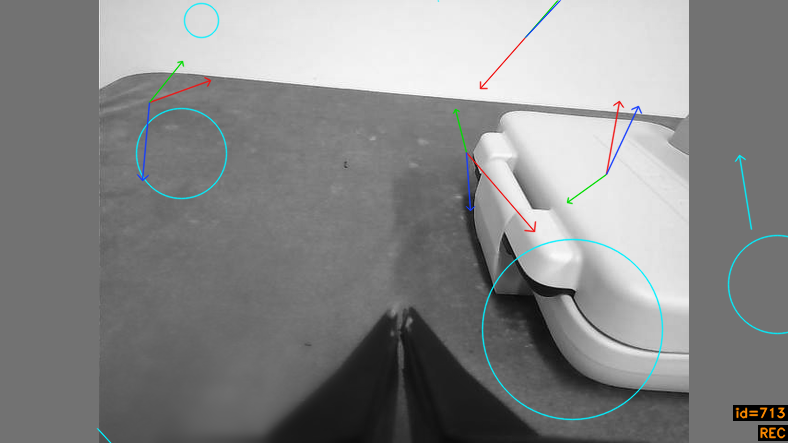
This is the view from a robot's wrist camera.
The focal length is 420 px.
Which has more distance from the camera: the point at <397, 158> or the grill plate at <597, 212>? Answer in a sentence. In this photo, of the grill plate at <597, 212> and the point at <397, 158>, the more distant one is the point at <397, 158>.
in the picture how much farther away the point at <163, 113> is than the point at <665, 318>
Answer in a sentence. The point at <163, 113> sits deeper in the scene than the point at <665, 318>, by 33.8 cm.
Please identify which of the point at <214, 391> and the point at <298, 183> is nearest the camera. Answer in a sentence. Measured from the camera, the closer of the point at <214, 391> and the point at <298, 183> is the point at <214, 391>.
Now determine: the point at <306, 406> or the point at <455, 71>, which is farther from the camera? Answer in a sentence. Of the point at <306, 406> and the point at <455, 71>, the more remote from the camera is the point at <455, 71>.
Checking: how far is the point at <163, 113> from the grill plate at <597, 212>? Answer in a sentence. The real-world distance between the point at <163, 113> and the grill plate at <597, 212> is approximately 51.6 cm.
